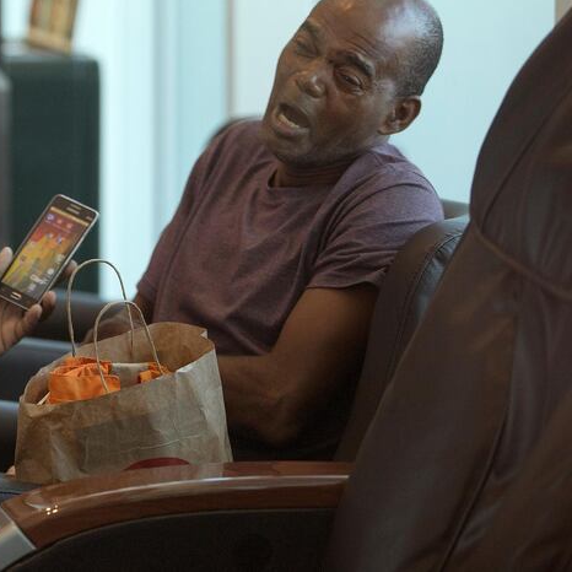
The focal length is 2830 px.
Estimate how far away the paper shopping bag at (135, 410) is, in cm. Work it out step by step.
Opposite edges: (18, 406), (225, 406)
Real size ≈ 21.8 cm
Size in the image = 225 - 18 = 207 px
Depth = focal length × real size / size in the image = 2830 × 21.8 / 207 = 298.0 cm
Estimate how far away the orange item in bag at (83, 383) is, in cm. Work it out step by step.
Opposite edges: (46, 394), (120, 383)
Real size ≈ 8.1 cm
Size in the image = √((120 - 46)² + (394 - 383)²) = 75 px
Depth = focal length × real size / size in the image = 2830 × 8.1 / 75 = 305.6 cm
